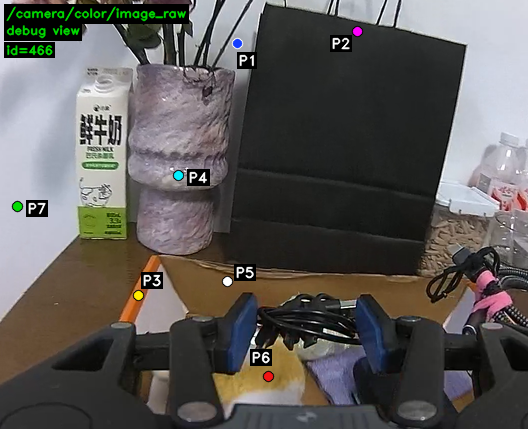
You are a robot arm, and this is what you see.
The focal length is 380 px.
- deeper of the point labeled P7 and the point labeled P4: the point labeled P7
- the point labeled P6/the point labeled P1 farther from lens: the point labeled P1
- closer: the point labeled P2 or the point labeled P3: the point labeled P3
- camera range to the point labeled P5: 0.353 m
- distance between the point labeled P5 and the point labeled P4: 0.154 m
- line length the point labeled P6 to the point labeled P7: 0.611 m
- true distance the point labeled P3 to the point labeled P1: 0.379 m
